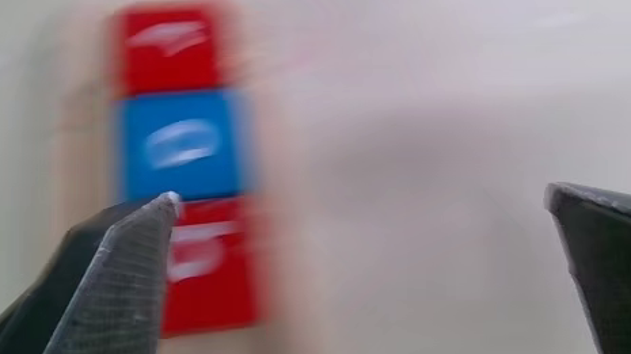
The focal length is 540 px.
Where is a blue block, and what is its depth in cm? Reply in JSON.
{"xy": [178, 134], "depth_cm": 14.0}
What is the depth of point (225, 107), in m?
0.145
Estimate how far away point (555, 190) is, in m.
0.098
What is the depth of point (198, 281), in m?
0.122
